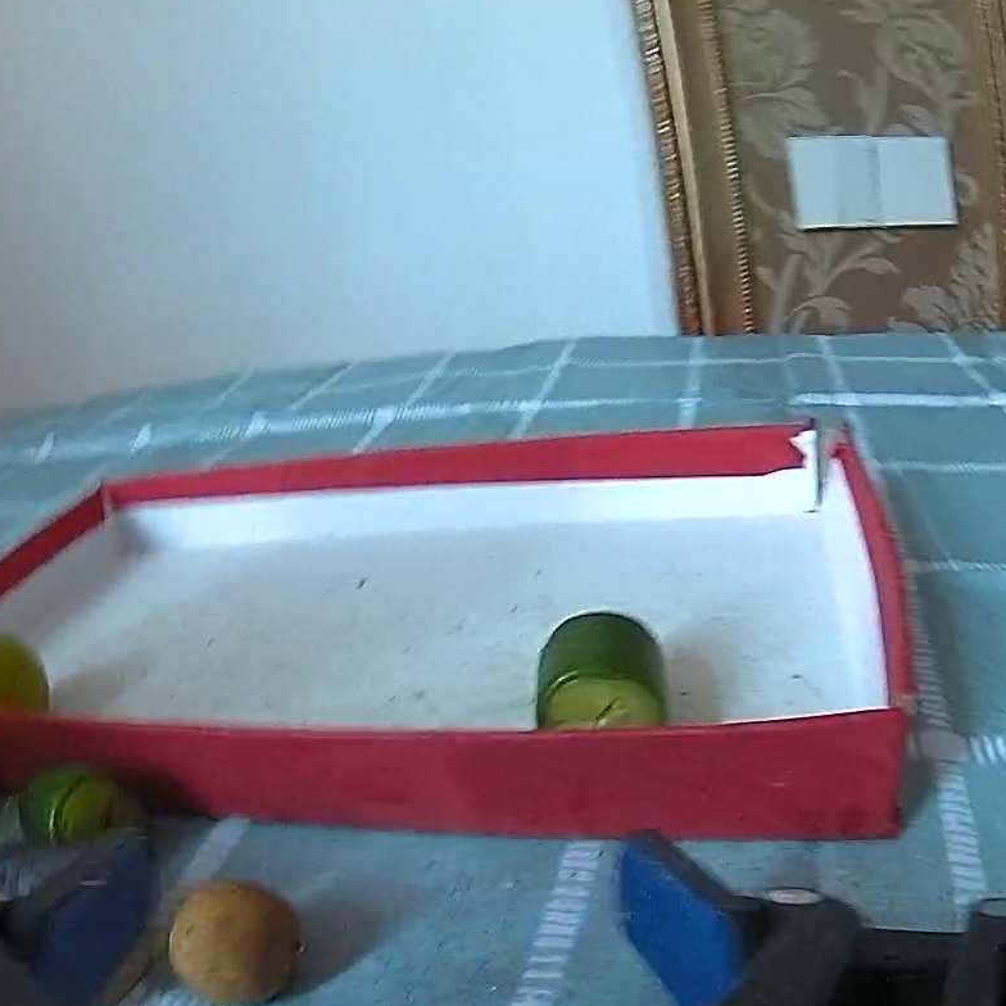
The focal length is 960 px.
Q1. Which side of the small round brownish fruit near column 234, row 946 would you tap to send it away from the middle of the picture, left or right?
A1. right

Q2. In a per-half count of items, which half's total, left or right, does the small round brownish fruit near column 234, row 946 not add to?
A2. right

